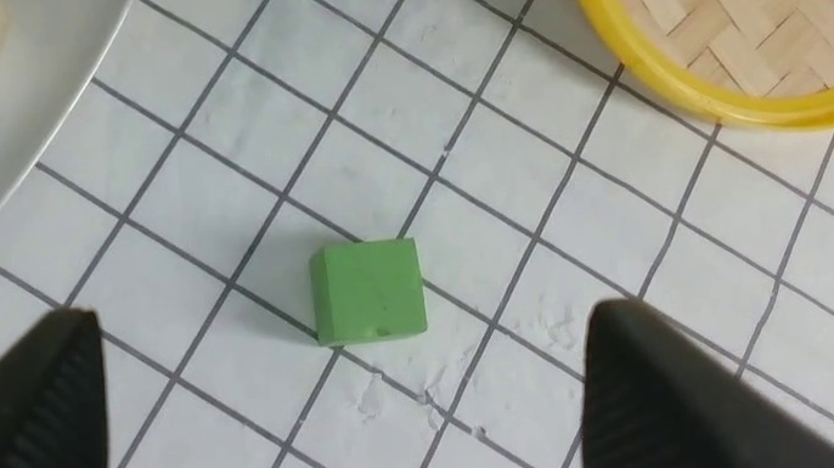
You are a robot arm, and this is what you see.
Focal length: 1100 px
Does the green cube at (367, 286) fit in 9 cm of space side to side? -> Yes.
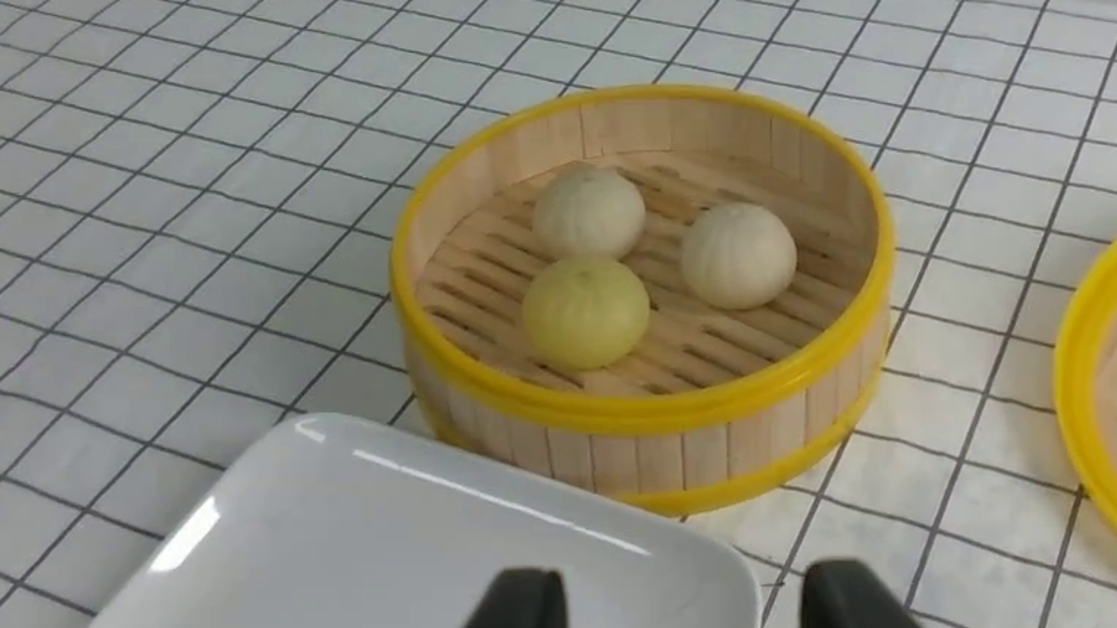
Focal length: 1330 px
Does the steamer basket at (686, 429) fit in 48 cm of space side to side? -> Yes.
